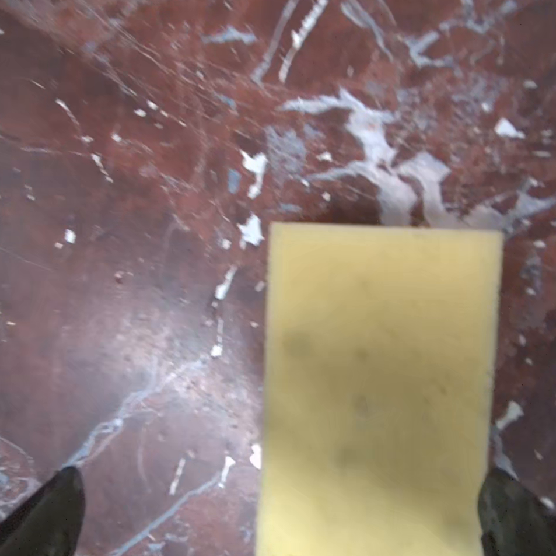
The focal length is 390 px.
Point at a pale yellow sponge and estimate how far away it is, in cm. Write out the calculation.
Pixel: (376, 404)
Edges: (264, 413), (489, 423)
Size in pixels = √((489 - 264)² + (423 - 413)²) = 225 px
True size ≈ 6.9 cm
Depth = focal length × true size / size in pixels = 390 × 6.9 / 225 = 12.0 cm
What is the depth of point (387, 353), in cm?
12.2
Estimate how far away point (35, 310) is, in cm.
17.8
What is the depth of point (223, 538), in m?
0.157
